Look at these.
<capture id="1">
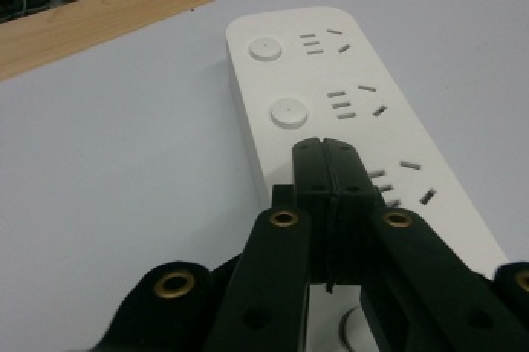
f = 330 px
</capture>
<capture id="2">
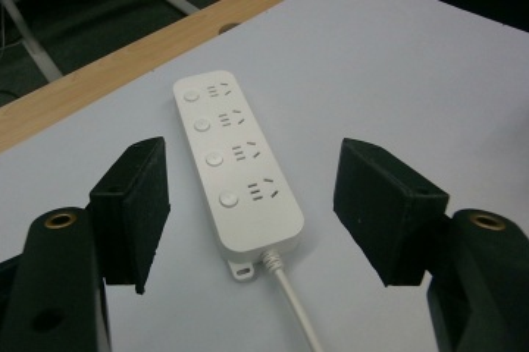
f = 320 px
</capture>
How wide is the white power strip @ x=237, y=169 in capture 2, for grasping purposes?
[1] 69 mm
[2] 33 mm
1
